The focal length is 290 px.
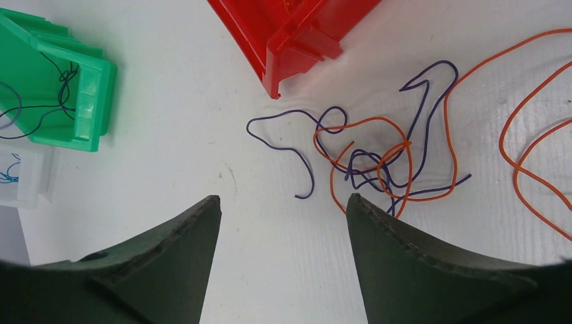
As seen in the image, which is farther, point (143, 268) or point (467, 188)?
point (467, 188)

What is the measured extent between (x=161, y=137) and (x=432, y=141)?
0.965ft

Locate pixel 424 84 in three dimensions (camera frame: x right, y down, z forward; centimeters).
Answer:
(10.1, -5.5, 20.2)

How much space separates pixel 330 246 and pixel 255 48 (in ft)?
0.587

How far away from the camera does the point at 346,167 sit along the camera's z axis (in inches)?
9.38

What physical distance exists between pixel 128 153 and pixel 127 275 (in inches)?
14.73

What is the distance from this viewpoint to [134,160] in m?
0.385

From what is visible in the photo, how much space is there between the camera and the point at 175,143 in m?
0.341

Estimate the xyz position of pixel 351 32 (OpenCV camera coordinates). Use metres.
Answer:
(0.054, -0.100, 0.222)

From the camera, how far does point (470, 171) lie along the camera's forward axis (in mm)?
196

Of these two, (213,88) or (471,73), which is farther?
(213,88)

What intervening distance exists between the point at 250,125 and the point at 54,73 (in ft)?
1.142

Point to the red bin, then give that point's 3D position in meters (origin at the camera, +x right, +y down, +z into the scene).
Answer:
[296,26], at (0.008, -0.076, 0.161)

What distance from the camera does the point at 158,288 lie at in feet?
0.247

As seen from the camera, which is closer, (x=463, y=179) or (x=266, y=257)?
(x=463, y=179)

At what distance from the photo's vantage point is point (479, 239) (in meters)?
0.199

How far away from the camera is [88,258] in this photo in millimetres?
70

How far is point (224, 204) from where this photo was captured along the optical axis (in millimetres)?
316
